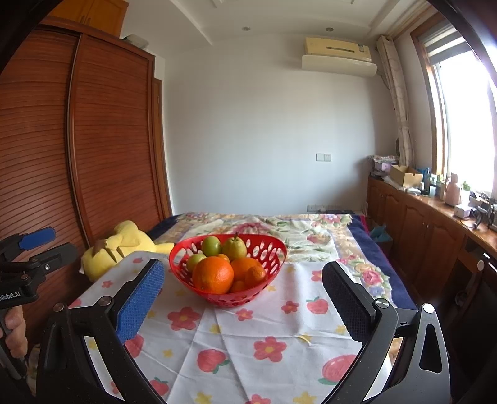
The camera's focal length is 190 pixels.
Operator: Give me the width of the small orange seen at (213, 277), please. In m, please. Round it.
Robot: 0.07 metres
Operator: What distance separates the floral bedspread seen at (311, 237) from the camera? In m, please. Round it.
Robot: 1.16 metres
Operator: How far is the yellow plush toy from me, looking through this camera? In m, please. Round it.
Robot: 0.74 metres
